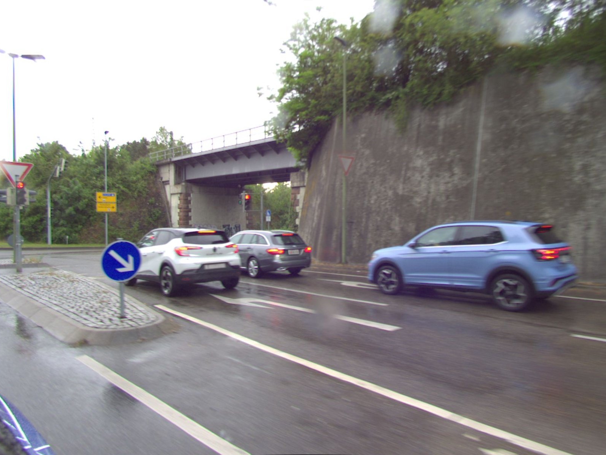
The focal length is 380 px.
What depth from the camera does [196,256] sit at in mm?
8338

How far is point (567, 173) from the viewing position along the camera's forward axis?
9.18 m

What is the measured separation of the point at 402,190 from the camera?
12.6 meters

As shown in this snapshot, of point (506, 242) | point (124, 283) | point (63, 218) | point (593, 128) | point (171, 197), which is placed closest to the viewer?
point (506, 242)

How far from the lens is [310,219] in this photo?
17589 mm

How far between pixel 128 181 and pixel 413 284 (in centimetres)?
3861

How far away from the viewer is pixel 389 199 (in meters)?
12.9

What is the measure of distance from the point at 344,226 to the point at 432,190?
137 inches

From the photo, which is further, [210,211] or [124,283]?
[210,211]

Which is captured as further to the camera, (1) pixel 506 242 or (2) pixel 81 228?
(2) pixel 81 228

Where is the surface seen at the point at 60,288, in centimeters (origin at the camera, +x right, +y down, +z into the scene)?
(-576, 142, 911)

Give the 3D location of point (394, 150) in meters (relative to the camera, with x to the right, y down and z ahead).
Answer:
(3.21, -2.62, 13.12)

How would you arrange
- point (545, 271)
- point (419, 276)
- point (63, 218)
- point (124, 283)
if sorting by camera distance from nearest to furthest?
point (545, 271)
point (419, 276)
point (124, 283)
point (63, 218)

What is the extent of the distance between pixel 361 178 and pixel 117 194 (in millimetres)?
33095

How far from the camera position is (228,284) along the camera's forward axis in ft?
31.2

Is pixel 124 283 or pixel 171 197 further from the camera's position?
pixel 171 197

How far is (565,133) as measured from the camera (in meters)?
9.36

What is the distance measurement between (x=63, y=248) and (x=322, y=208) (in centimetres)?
2695

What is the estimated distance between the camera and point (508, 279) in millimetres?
6507

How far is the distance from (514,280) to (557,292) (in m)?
0.64

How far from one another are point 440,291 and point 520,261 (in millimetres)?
1571

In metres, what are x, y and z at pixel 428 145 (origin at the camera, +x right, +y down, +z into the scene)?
(4.10, -2.60, 12.20)

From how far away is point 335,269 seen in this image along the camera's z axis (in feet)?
44.6
